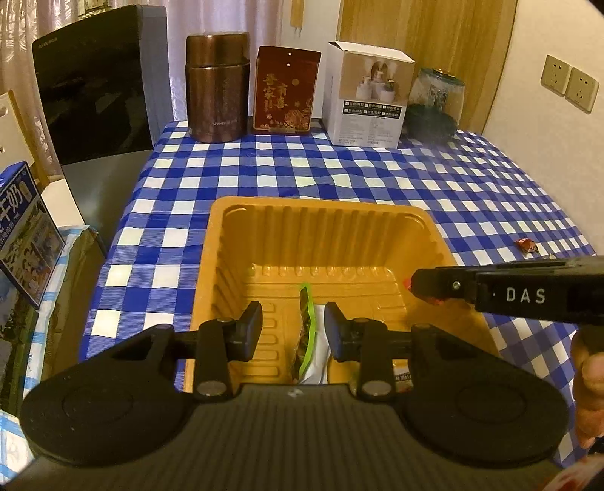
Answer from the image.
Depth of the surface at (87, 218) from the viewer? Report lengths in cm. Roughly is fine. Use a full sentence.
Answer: Relative to the camera, the surface at (87, 218) sits at a depth of 71 centimeters.
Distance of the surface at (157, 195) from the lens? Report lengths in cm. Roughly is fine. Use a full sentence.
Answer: Relative to the camera, the surface at (157, 195) sits at a depth of 35 centimeters.
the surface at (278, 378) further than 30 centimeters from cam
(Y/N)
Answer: N
